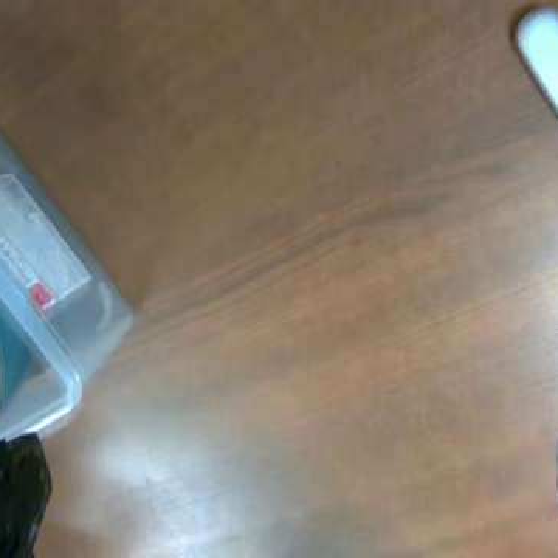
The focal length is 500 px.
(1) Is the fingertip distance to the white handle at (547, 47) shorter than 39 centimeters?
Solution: Yes.
